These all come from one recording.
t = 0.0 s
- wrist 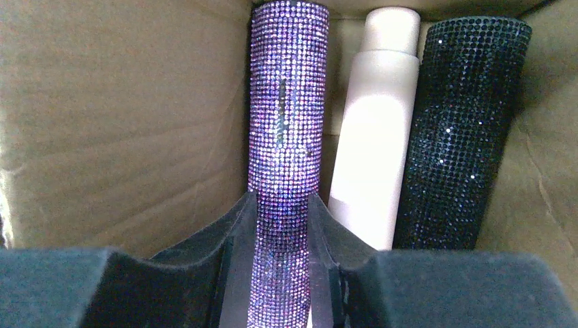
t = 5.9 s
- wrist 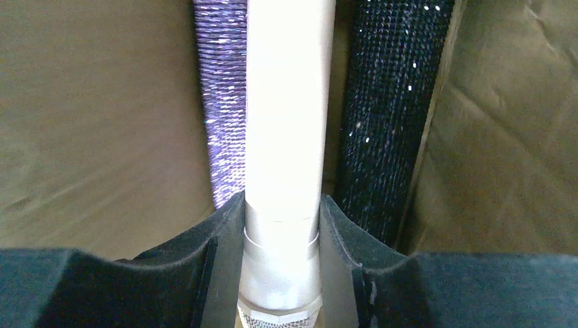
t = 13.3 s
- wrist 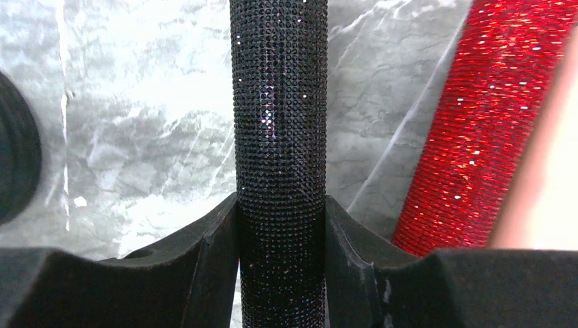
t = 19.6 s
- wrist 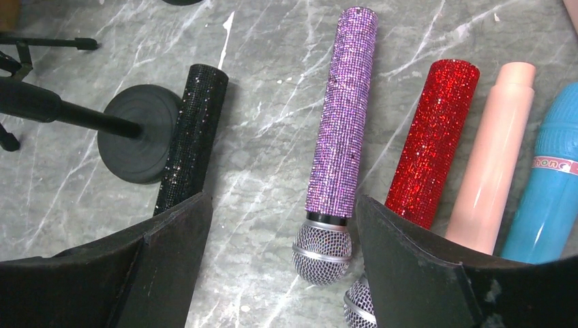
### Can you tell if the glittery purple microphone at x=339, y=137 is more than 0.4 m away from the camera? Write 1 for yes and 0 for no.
0

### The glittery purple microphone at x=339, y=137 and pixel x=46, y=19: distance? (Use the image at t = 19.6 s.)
Roughly 0.414 m in a straight line.

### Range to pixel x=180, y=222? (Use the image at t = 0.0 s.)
Close to 0.117 m.

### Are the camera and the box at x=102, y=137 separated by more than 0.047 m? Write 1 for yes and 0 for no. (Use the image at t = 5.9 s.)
1

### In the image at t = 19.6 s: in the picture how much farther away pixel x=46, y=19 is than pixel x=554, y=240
Around 0.167 m, I think.

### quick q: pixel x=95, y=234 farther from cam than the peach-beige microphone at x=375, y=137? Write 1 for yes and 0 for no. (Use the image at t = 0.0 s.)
0

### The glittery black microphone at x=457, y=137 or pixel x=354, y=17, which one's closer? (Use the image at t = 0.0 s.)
The glittery black microphone at x=457, y=137 is closer to the camera.

